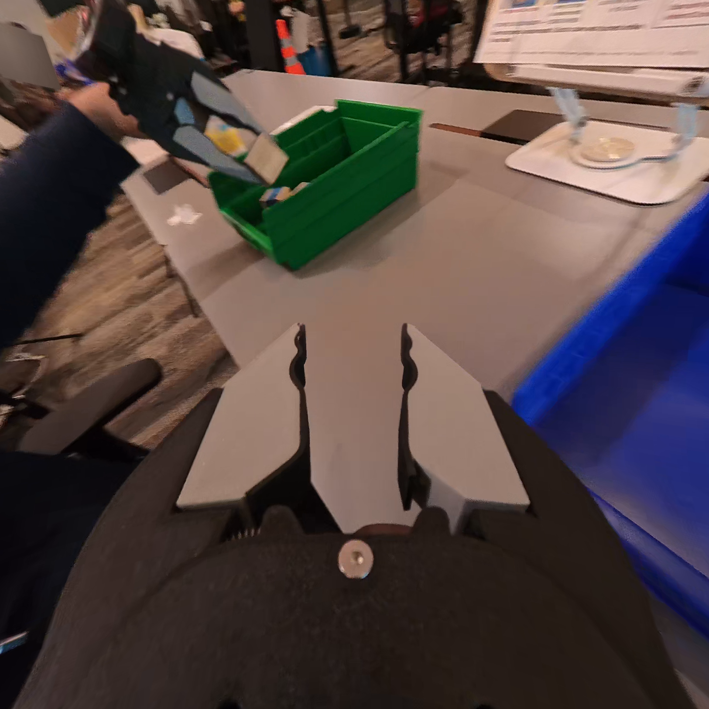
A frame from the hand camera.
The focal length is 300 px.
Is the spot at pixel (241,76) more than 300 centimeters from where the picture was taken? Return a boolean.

false

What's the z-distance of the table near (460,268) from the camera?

about 37.4 centimeters

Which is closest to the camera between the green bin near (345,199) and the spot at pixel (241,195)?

the green bin near (345,199)

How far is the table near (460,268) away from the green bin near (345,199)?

about 19.1 centimeters

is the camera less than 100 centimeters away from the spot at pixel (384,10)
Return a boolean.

false

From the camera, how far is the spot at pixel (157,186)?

about 79.5 centimeters

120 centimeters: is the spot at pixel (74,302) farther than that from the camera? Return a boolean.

true

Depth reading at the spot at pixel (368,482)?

about 25.7 centimeters

